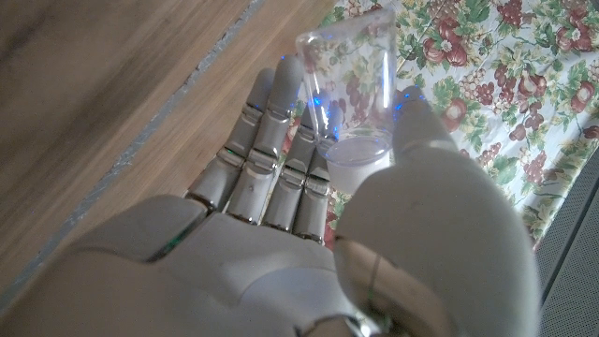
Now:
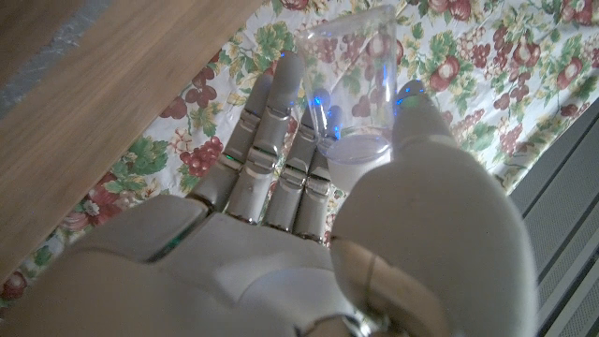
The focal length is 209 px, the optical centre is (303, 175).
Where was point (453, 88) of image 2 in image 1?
[464, 127]
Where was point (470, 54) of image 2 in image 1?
[475, 94]
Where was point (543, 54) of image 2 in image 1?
[549, 84]
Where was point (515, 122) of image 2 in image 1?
[536, 150]
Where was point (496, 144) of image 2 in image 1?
[521, 175]
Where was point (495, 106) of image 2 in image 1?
[511, 138]
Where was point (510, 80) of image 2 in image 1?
[521, 112]
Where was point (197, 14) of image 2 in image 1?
[223, 107]
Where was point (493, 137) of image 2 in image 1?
[516, 168]
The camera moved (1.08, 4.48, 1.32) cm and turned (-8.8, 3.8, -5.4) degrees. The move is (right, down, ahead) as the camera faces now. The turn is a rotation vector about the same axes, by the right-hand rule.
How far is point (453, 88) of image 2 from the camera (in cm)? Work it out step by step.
Match in image 1: (464, 127)
Lens distortion: small, but non-square pixels can throw off triangulation
Depth by eye ≈ 54.2 cm
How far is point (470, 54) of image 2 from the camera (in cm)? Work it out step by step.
Match in image 1: (475, 94)
Lens distortion: small, but non-square pixels can throw off triangulation
Depth by eye ≈ 53.9 cm
